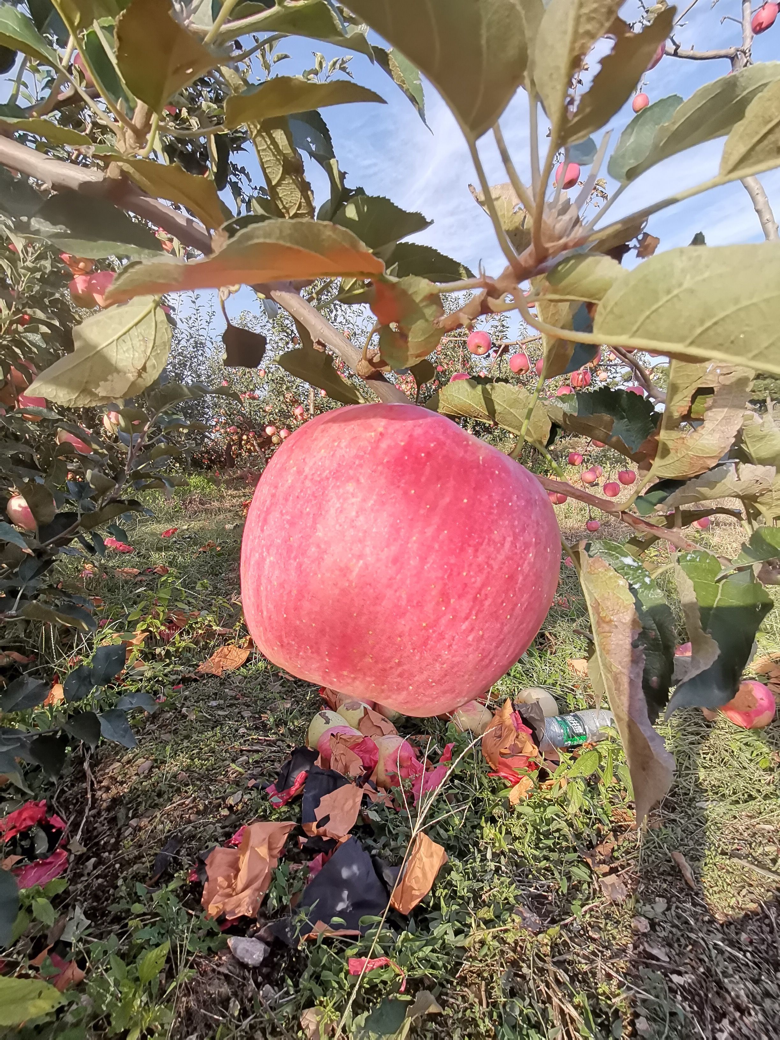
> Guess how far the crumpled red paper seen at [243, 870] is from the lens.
26.8 inches.
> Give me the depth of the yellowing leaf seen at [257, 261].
7.8 inches.
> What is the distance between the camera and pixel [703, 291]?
7.9 inches.
